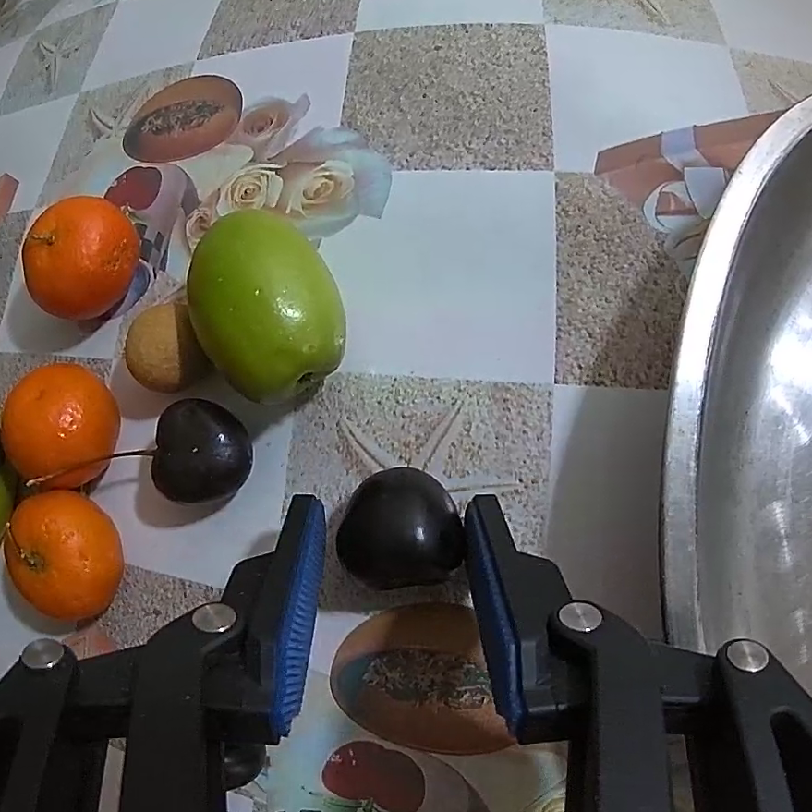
<question>How far off is the small dark round fruit @ 398,538 from whoever took this picture?</question>
<answer>about 11.2 cm</answer>
<question>For my lab report, what is the width of the small dark round fruit @ 398,538?</question>
<answer>about 2.6 cm</answer>
